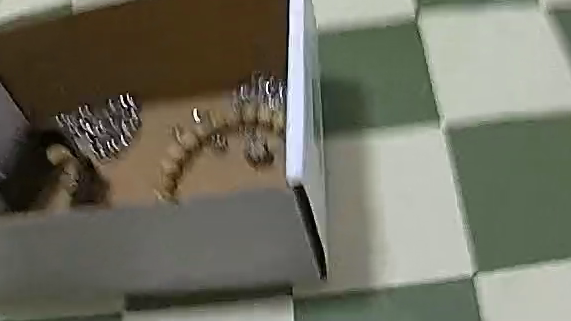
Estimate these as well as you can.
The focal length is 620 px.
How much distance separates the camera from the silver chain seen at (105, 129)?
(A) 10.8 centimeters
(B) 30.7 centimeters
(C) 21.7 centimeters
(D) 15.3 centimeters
(B)
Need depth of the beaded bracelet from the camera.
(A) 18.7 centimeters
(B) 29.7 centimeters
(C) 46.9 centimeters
(B)
